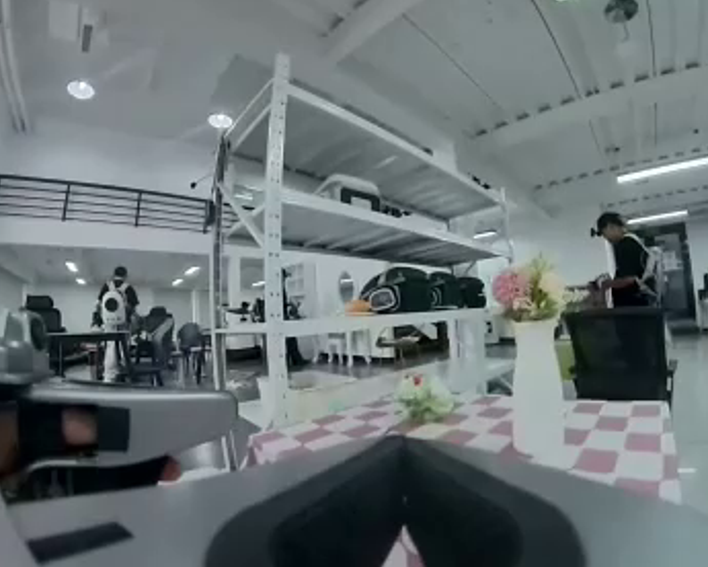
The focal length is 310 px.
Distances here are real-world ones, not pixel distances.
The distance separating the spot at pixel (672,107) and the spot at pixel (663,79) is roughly 0.66 m.
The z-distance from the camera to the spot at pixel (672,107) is 1.87 m.
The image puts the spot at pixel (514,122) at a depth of 2.66 m.
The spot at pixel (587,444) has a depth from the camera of 0.42 m.
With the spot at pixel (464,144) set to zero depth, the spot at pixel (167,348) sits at -0.39 m.
